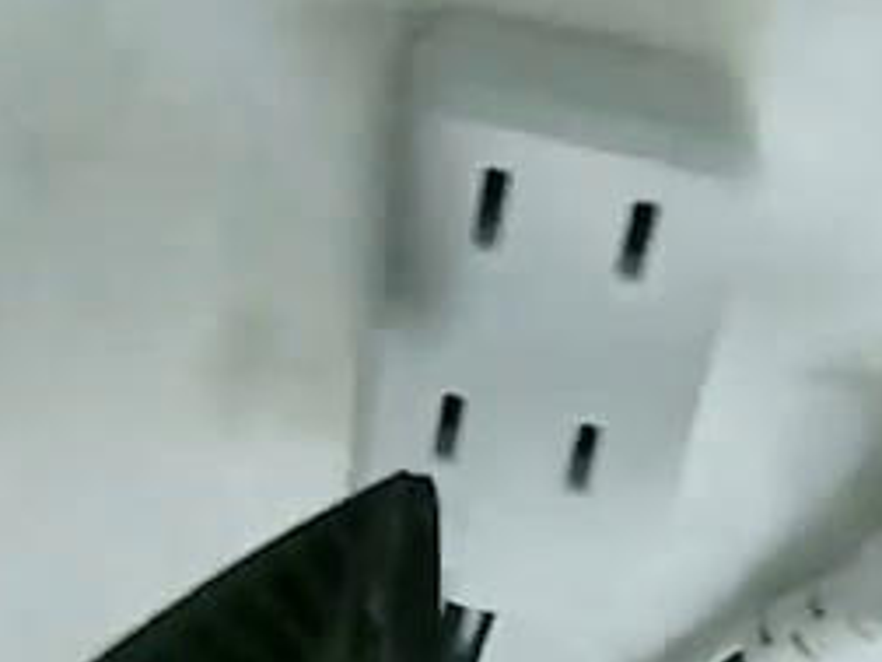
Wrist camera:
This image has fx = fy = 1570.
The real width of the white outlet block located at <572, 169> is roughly 1.2 inches.
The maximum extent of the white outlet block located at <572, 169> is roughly 2.3 inches.
